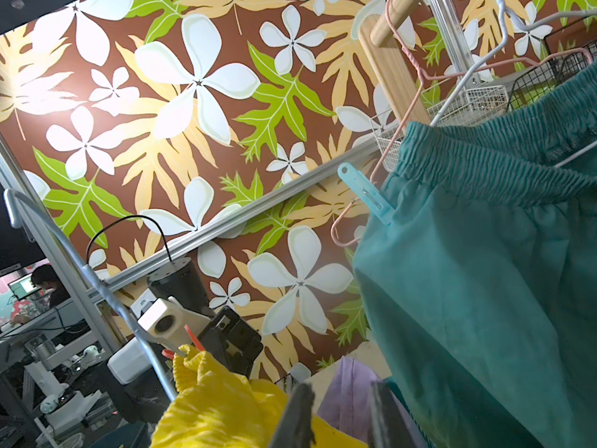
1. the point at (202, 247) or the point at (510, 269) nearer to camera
point at (510, 269)
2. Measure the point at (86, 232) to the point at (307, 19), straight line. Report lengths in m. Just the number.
0.669
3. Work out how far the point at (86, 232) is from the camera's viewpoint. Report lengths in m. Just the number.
0.831
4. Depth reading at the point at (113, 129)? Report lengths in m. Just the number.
0.802
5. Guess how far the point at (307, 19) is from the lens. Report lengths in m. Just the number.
0.794
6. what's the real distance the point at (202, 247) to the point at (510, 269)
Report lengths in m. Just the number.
0.737
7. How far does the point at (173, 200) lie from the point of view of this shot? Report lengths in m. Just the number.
0.835
